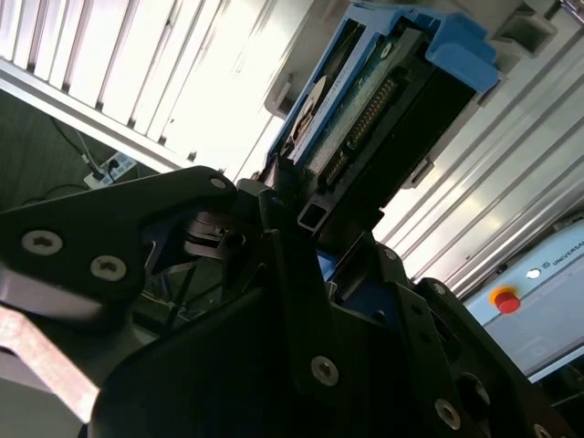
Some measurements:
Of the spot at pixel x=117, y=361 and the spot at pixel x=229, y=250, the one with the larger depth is the spot at pixel x=229, y=250.
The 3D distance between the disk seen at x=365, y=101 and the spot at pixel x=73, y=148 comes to 59.9 inches.
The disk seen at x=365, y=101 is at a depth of 4.5 inches.
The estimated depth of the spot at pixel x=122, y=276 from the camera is 2.7 inches.
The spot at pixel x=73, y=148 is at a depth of 53.5 inches.
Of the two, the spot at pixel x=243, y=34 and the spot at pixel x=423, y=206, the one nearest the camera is the spot at pixel x=243, y=34.
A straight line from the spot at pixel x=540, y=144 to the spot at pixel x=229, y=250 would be 17.8 inches long.
